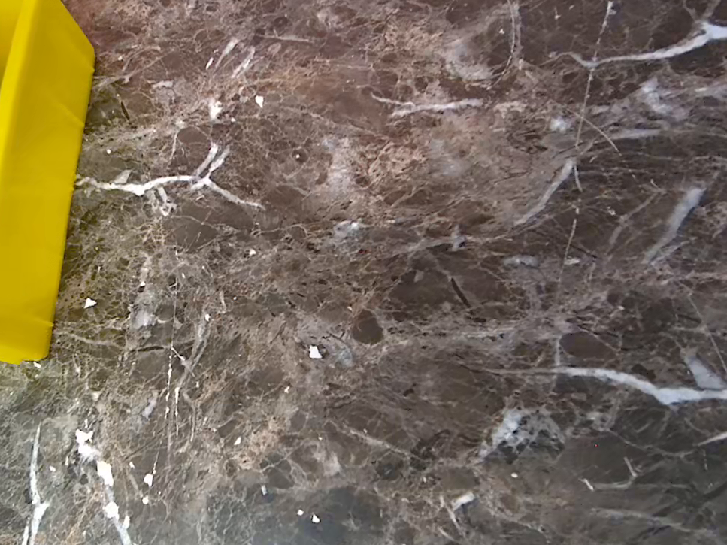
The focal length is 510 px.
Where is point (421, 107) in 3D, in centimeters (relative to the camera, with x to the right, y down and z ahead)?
(2.9, -8.6, 31.1)

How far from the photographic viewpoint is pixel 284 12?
0.338 m

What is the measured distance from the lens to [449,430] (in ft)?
0.849

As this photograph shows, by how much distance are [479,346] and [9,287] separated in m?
0.248

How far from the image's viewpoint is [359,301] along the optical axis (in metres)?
0.280

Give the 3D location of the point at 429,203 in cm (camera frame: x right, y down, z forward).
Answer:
(3.2, -3.4, 29.3)

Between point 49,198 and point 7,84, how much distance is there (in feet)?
0.212

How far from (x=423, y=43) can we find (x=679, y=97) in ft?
0.415

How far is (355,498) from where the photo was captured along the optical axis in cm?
25.1

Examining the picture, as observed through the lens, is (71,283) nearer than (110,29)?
Yes

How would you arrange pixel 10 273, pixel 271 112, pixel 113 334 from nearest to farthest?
pixel 10 273, pixel 113 334, pixel 271 112

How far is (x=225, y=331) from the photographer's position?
0.916ft

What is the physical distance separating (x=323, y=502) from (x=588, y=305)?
0.154 meters

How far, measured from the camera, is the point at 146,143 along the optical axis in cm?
32.0

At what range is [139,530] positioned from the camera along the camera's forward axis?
0.250 metres

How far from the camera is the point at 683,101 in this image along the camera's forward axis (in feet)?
0.981

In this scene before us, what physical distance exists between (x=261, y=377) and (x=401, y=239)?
0.103 m

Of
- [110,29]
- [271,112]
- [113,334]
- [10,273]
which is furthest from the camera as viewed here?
[110,29]

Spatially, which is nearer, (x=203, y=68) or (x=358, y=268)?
(x=358, y=268)

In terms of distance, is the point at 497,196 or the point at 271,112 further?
the point at 271,112

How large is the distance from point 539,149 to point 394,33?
10.7 cm

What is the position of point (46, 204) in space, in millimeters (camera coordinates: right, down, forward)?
(-193, -40, 276)

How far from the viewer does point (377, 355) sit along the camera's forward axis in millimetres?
271
